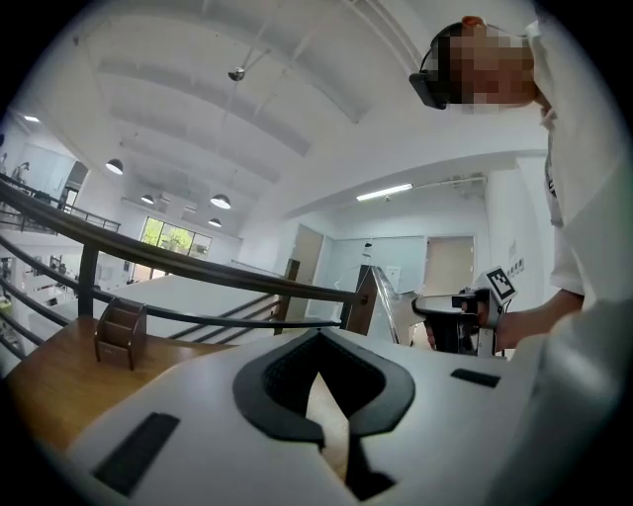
point column 242, row 320 distance from lens	0.59 metres
farther item, point column 203, row 151 vs point column 377, row 155	point column 203, row 151
farther from lens, point column 231, row 254 or point column 278, row 303	point column 231, row 254
farther of point column 207, row 229 and point column 219, row 156	point column 207, row 229
